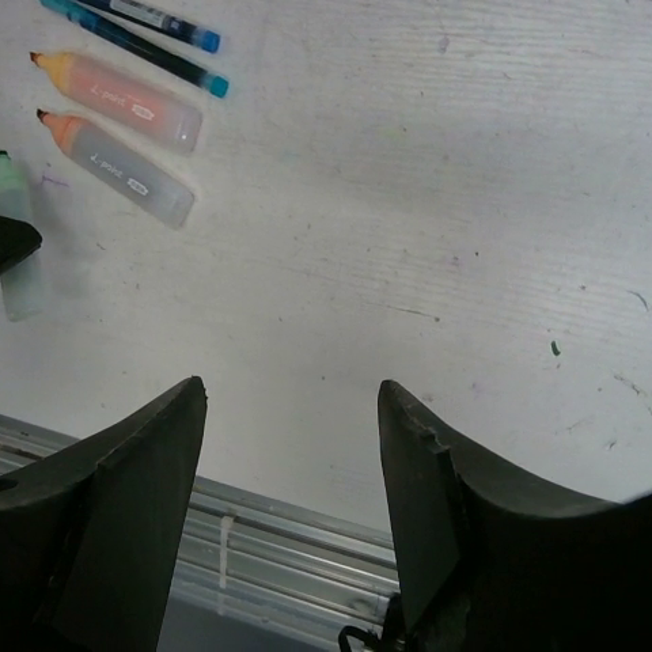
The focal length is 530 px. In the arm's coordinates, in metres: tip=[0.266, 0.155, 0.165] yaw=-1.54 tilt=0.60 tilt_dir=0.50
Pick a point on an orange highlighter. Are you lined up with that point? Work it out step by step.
Orange highlighter: at (124, 98)
Spot straight below the gripper: (386, 271)
Offset right in the picture ≈ -0.140 m
Offset up in the picture ≈ 0.085 m
Picture right, in the arm's axes = (cos(yaw), sin(yaw)) = (cos(-1.54), sin(-1.54)) = (0.031, -1.000)
Picture up, in the arm's axes = (-sin(yaw), cos(yaw)) = (1.000, 0.031)
Move = offset right × picture right + offset up × picture up = -0.140 × (0.031, -1.000) + 0.085 × (1.000, 0.031) = (0.081, 0.143) m
Goal = tip + move = (0.266, 0.155) + (0.081, 0.143) = (0.347, 0.298) m
Distance to move = √(0.081² + 0.143²) = 0.164 m
Lined up (within 0.02 m)? 0.164 ≥ 0.02, so no
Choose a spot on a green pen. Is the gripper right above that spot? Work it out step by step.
Green pen: at (8, 190)
Spot straight below the gripper: (386, 271)
Offset right in the picture ≈ -0.228 m
Offset up in the picture ≈ 0.036 m
Picture right, in the arm's axes = (cos(yaw), sin(yaw)) = (cos(-1.54), sin(-1.54)) = (0.031, -1.000)
Picture up, in the arm's axes = (-sin(yaw), cos(yaw)) = (1.000, 0.031)
Move = offset right × picture right + offset up × picture up = -0.228 × (0.031, -1.000) + 0.036 × (1.000, 0.031) = (0.029, 0.229) m
Goal = tip + move = (0.266, 0.155) + (0.029, 0.229) = (0.295, 0.384) m
Distance to move = √(0.029² + 0.229²) = 0.231 m
Lined up (within 0.02 m)? 0.231 ≥ 0.02, so no
